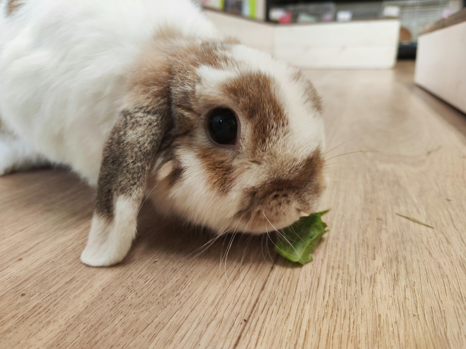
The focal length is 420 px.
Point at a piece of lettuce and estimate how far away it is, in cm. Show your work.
Location: (301, 238)
Endpoints: (283, 256), (329, 210)
Span in the image = √((329 − 283)² + (256 − 210)²) = 65 px
Physical span ≈ 3.0 cm
Depth = focal length × physical span / span in the image = 420 × 3.0 / 65 = 19.4 cm
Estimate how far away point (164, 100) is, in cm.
18.2
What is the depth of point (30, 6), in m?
0.23
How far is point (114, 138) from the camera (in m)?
0.18
